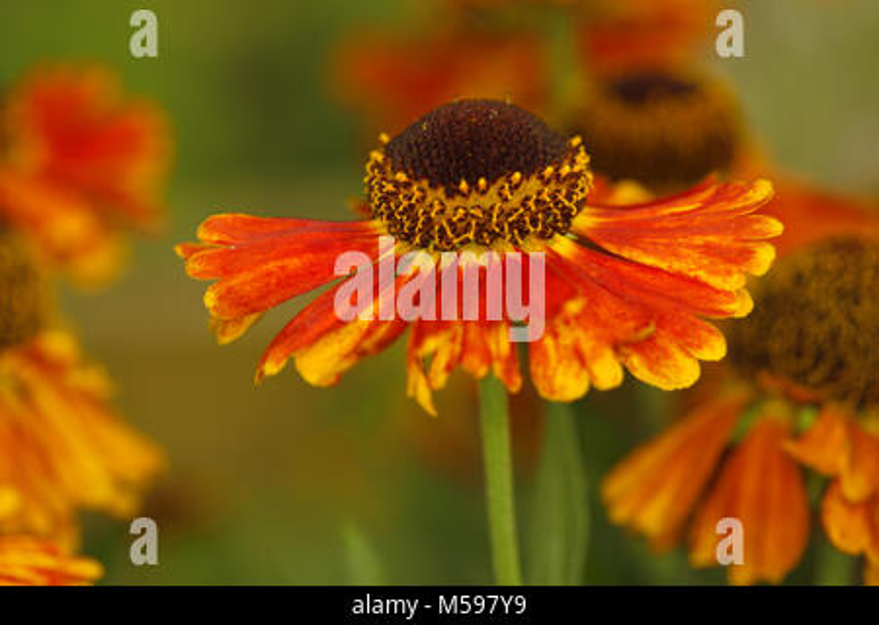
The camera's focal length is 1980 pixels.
Work out how far the yellow pollen ring at (x=479, y=204) is from the camera's viewpoint.
Options: 0.076 m | 0.195 m | 0.122 m
0.195 m
Depth to the drooping petal at (x=692, y=233), please.
Options: 0.196 m | 0.421 m | 0.287 m | 0.133 m
0.196 m
Is the orange and yellow petal at (x=268, y=260) nearer the camera than the spot at pixel (x=10, y=426), or is it the reverse?
Options: the spot at pixel (x=10, y=426) | the orange and yellow petal at (x=268, y=260)
the orange and yellow petal at (x=268, y=260)
Camera-to-orange flower at (x=501, y=211) range?
Options: 0.127 m | 0.054 m | 0.195 m | 0.083 m
0.195 m
How much distance separates the camera from the spot at pixel (x=823, y=321)?
Options: 0.367 m | 0.223 m
0.223 m
